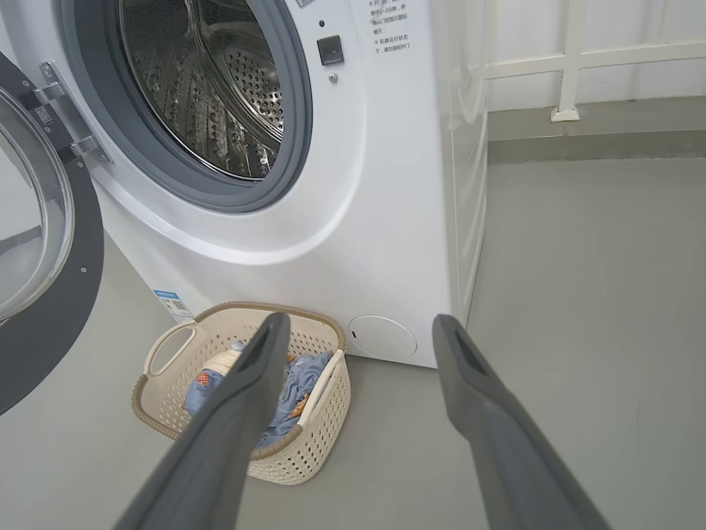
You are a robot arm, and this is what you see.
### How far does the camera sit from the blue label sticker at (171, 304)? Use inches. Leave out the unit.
27.6

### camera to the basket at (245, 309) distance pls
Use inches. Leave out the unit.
23.2

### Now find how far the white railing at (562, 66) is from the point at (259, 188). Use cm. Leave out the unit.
88.6

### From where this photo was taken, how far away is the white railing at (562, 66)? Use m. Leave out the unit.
0.903

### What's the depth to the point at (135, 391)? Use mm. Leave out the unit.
487

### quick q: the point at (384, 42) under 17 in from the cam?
Yes

